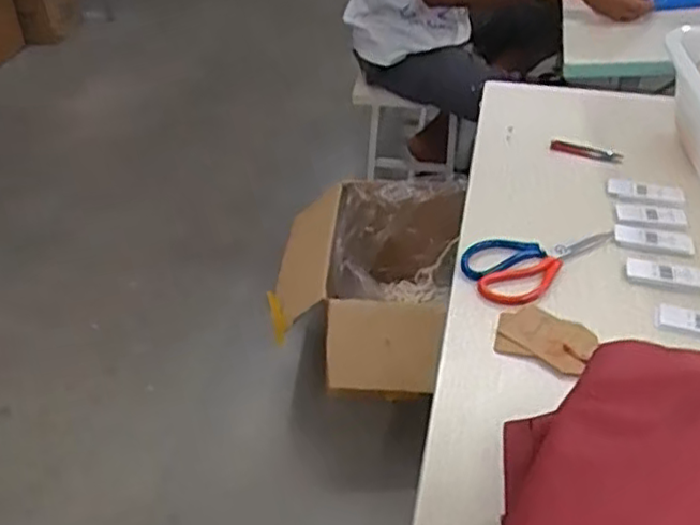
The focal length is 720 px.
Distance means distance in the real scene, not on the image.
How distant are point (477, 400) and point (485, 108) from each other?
0.547 m

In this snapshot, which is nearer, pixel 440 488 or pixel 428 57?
pixel 440 488

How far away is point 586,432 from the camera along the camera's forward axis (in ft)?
1.545

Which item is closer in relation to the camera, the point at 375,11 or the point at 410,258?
the point at 375,11

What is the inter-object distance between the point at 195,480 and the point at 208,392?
20.2 centimetres

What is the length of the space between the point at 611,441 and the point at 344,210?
3.926 feet

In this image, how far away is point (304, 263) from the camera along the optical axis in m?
1.815

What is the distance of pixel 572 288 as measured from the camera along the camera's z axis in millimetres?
799

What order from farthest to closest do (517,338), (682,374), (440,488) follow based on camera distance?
(517,338), (440,488), (682,374)

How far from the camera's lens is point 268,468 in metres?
1.679

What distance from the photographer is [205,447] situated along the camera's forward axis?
168.3 cm

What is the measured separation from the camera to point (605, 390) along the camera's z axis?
1.621 feet

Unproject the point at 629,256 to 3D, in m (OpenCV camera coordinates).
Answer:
(0.322, -0.007, 0.828)

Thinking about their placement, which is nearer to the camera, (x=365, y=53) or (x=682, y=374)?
(x=682, y=374)

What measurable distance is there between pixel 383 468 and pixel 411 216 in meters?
0.592

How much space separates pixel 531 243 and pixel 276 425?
3.312 feet

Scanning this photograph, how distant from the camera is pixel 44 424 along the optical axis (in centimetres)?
165.3

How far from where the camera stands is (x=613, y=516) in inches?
16.63

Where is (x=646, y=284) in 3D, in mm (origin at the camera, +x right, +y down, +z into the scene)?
(330, 24, 799)

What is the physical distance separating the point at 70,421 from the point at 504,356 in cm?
125.7

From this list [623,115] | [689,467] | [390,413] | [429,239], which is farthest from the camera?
[429,239]

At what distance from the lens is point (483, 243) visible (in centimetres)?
84.2

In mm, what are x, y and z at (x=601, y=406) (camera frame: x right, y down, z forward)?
(169, 97, 482)
